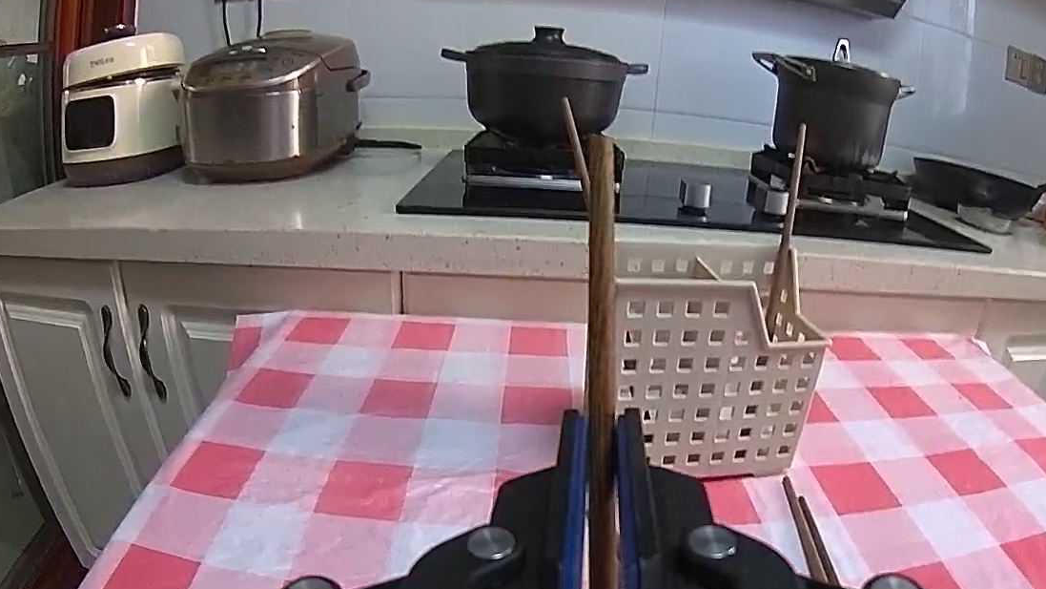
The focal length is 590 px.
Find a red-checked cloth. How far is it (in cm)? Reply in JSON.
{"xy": [353, 442], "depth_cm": 39.1}
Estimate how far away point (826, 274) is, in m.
0.614
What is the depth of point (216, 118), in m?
0.671
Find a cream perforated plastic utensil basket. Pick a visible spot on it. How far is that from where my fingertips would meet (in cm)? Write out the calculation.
Where the fingertips would meet: pixel (601, 438), depth ≈ 13.1 cm
Cream perforated plastic utensil basket: pixel (724, 399), depth ≈ 36.0 cm
Forward = object depth − fingertip depth = 36.0 − 13.1 = 22.9 cm
Right of the fingertips ≈ 7.7 cm
Down from the fingertips ≈ 3.8 cm
Distance = √(forward² + right² + down²) = √(22.9² + 7.7² + 3.8²) = 24.5 cm
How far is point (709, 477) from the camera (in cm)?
38.9
